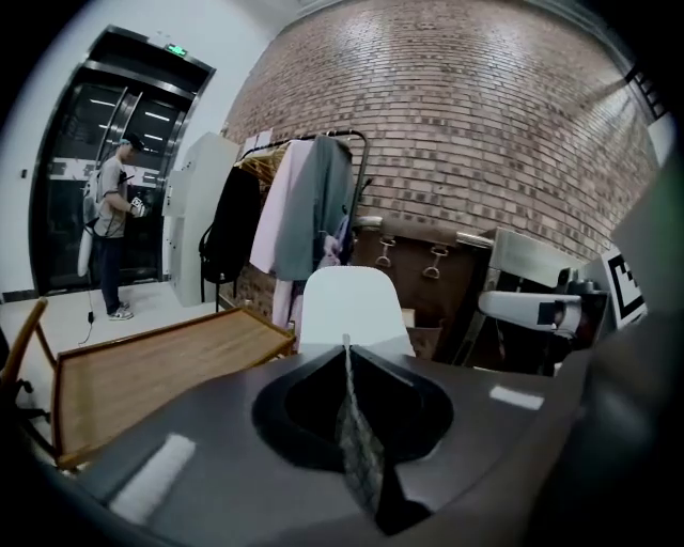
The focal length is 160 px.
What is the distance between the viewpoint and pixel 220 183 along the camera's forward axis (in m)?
1.360

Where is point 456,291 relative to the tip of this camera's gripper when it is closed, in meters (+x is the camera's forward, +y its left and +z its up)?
(0.180, -0.227, 0.012)

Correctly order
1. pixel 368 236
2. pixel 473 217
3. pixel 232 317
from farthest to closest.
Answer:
1. pixel 473 217
2. pixel 232 317
3. pixel 368 236

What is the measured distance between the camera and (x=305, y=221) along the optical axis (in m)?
0.481

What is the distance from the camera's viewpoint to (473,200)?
62.7 cm

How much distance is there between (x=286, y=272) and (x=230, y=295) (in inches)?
59.43

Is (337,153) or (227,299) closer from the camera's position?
(337,153)

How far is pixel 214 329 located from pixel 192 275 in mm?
1516

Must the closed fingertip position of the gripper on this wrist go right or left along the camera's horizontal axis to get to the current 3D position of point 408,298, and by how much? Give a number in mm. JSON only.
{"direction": "right", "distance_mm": 138}

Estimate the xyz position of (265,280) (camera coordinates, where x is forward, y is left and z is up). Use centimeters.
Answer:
(127.9, 64.0, -7.8)

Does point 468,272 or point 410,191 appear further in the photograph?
point 410,191

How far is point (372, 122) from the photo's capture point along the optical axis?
0.790 m

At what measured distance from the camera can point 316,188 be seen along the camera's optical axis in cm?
51.1

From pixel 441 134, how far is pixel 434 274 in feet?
2.964

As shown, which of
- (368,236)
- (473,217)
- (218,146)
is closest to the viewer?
(368,236)

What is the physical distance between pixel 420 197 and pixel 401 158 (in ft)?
0.826

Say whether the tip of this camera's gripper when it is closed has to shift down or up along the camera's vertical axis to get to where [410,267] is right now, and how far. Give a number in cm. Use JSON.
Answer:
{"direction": "up", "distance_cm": 6.1}

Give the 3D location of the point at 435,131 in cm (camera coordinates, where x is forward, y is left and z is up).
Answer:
(65.3, -51.5, 77.0)

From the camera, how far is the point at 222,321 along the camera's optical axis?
48.0 centimetres

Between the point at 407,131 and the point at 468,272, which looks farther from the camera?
the point at 407,131

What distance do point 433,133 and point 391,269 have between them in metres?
0.913

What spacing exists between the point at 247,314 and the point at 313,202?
18.96 inches

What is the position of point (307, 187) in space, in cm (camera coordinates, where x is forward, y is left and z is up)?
(46.9, 10.9, 26.3)

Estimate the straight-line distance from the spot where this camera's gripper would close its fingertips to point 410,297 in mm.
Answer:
266

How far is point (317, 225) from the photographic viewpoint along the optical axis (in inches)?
23.25

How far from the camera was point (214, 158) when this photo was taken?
119.2 centimetres

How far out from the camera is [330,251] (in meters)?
0.590
